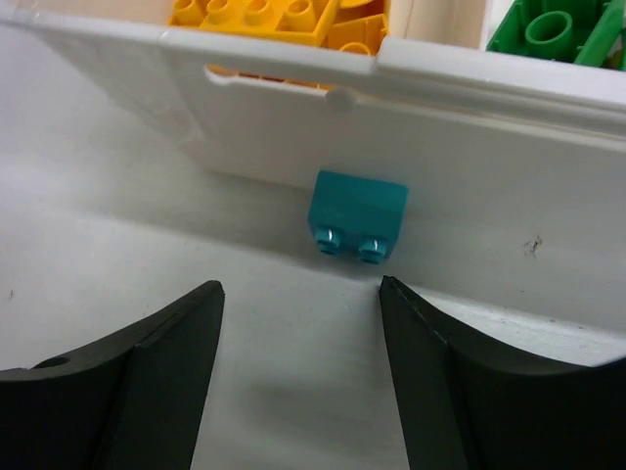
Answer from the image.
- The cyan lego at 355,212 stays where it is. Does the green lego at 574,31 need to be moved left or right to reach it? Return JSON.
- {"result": "left"}
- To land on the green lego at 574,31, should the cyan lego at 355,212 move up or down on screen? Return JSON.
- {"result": "up"}
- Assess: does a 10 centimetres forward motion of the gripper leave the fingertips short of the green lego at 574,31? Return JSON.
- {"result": false}
